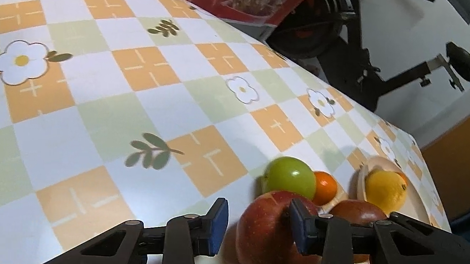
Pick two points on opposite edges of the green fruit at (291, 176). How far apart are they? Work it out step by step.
Physical size ≈ 4.3 cm
Edges: (264, 173), (315, 180)
Size in pixels = √((315 − 264)² + (180 − 173)²) = 51 px
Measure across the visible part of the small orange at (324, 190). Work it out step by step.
Physical size ≈ 3.1 cm
Edges: (324, 204), (326, 172)
Size in pixels = √((326 − 324)² + (204 − 172)²) = 32 px
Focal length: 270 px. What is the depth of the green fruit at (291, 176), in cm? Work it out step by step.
Depth = focal length × physical size / size in pixels = 270 × 4.3 / 51 = 22.8 cm
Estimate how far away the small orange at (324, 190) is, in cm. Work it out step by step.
Depth = focal length × physical size / size in pixels = 270 × 3.1 / 32 = 26.2 cm
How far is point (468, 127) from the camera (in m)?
0.72
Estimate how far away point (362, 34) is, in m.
1.37
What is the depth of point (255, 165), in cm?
25.0
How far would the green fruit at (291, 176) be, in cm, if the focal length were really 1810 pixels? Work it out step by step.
Depth = focal length × physical size / size in pixels = 1810 × 4.3 / 51 = 152.6 cm
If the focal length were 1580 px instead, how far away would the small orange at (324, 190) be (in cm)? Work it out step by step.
Depth = focal length × physical size / size in pixels = 1580 × 3.1 / 32 = 153.1 cm
